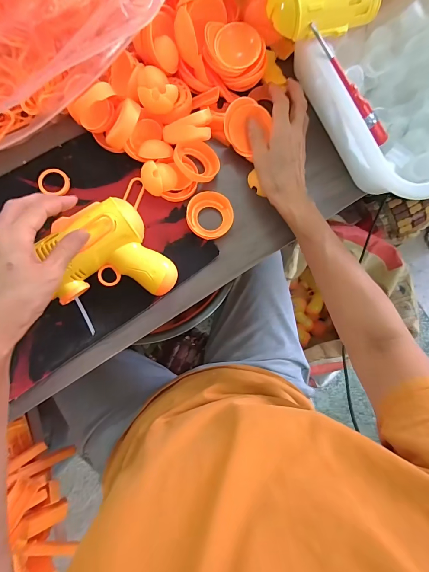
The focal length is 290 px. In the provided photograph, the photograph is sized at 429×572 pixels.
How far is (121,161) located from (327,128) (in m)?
0.277

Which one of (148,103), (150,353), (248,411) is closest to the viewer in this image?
(248,411)

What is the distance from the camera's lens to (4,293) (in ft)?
0.754

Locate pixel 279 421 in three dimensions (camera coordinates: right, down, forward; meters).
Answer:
(0.056, 0.117, 0.253)

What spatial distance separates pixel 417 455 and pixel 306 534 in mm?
98

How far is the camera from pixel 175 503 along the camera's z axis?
0.688 feet

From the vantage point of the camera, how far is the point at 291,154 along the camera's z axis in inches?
13.62

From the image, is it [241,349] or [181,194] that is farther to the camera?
[241,349]

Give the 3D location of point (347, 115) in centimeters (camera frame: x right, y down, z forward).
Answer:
(15.1, -19.3, 33.2)

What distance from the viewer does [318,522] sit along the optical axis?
0.169 metres

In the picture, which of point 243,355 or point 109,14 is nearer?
point 109,14

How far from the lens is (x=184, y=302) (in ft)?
1.191

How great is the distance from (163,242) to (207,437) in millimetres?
221

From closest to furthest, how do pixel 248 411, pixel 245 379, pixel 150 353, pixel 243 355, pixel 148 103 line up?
pixel 248 411 < pixel 148 103 < pixel 245 379 < pixel 243 355 < pixel 150 353

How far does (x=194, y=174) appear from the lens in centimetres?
36.2

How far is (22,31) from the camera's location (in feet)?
1.056

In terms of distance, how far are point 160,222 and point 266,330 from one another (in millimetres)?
255

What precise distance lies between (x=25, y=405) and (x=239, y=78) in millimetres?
462

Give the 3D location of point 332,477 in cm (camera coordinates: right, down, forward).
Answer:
(7.9, 12.8, 19.5)

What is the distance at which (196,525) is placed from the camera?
0.187 meters

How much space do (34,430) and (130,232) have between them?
1.430 ft

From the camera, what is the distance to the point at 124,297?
1.122 ft

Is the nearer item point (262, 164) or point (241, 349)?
point (262, 164)
